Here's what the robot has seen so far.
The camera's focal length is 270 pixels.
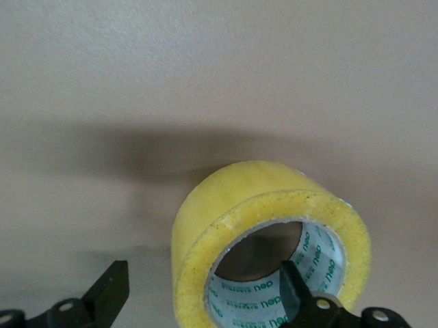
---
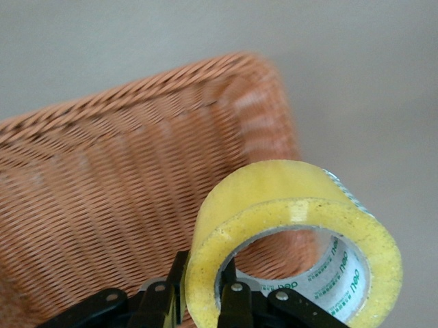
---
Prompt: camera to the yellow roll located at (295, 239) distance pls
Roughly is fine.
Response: Looks like 27 centimeters.

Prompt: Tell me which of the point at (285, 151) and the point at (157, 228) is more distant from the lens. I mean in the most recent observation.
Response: The point at (157, 228) is the more distant one.

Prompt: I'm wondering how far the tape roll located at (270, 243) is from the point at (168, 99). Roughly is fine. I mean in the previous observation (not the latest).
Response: Close to 11 centimeters.

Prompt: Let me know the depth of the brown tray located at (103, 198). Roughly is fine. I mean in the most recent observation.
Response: Somewhere near 27 centimeters.

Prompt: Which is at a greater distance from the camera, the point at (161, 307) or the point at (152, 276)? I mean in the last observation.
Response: The point at (152, 276) is further away.

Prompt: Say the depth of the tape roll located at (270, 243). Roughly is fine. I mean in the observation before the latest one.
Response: Depth: 18 centimeters.

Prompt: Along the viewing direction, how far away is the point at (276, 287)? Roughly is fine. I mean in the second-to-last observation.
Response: It's about 18 centimeters away.

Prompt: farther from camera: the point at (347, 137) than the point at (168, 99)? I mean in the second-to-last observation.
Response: yes

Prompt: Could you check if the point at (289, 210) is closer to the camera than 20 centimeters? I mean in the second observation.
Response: yes

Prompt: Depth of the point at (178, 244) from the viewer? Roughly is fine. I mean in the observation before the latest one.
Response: The depth is 13 centimeters.

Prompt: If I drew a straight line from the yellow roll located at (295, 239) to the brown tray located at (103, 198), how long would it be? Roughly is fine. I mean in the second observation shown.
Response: Roughly 20 centimeters in a straight line.

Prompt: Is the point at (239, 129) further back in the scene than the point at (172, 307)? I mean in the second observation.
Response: yes

